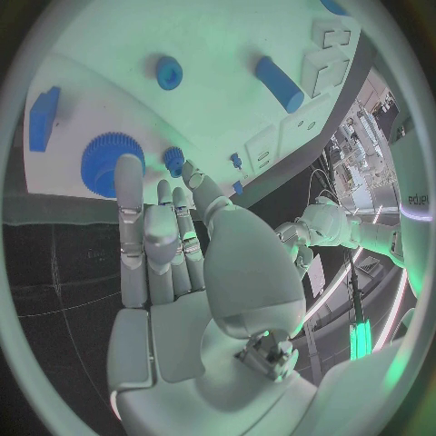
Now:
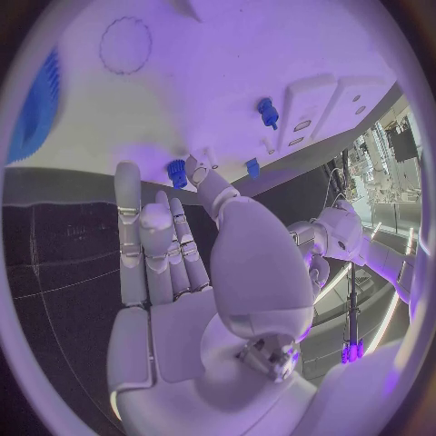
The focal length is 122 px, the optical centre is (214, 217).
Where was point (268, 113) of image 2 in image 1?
[236, 161]
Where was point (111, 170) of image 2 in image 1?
[152, 202]
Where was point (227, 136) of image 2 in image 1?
[216, 175]
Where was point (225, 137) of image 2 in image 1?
[215, 176]
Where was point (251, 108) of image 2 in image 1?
[226, 160]
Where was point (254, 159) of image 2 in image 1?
[238, 181]
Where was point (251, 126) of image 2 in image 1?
[229, 167]
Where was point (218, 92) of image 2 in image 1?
[208, 160]
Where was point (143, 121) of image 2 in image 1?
[174, 178]
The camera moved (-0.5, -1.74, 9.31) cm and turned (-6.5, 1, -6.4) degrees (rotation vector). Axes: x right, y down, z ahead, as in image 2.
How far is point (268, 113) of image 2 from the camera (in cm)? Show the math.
In image 1: (236, 161)
Lens distortion: too large to triangulate
Depth ~ 8.1 cm
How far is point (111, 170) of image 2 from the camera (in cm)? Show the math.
In image 1: (152, 202)
Lens distortion: too large to triangulate
Depth ~ 8.6 cm
